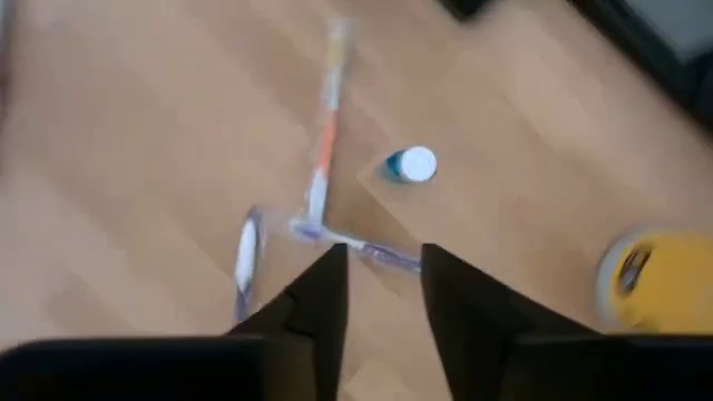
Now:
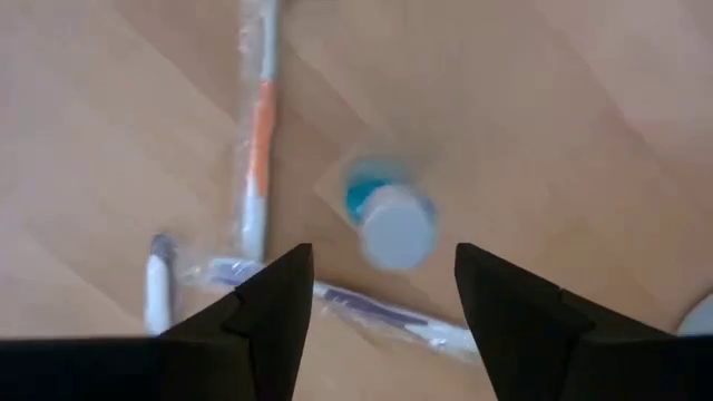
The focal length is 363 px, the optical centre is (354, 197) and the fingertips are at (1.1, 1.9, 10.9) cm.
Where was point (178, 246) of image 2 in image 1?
[266, 214]
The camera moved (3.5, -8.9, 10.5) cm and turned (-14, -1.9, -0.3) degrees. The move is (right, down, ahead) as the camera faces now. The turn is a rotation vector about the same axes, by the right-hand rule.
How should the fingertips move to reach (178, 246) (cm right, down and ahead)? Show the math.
In image 1: (266, 214)
Lens distortion: small
With the camera's turn undone = (266, 214) rotated by (14, 1.9, 0.3) degrees = (277, 124)
Disparity in y = 124 − 246 = -122 px
Pixels from centre = 124 − 197 = -73 px
Depth = (focal length × move down − pixels from centre × move ahead) ÷ disparity = (363 × (-8.9) − (-73) × 10.5) ÷ (-122) = (-3230.7 − (-766.5)) ÷ (-122) = -2464.2 ÷ (-122) = 20.2 cm
Right of the camera = (x − centre x) × depth ÷ focal length = (178 − 354) × 20.2 ÷ 363 = -9.8 cm
Down from the camera = (y − centre y) × depth ÷ focal length = (246 − 197) × 20.2 ÷ 363 = 2.7 cm
Offset = (right, down, depth) − fingertips = (-9.8, 2.7, 20.2) − (1.1, 1.9, 10.9) = (-10.9, 0.8, 9.3) cm
If I closed now, would that point be between the fingertips? no
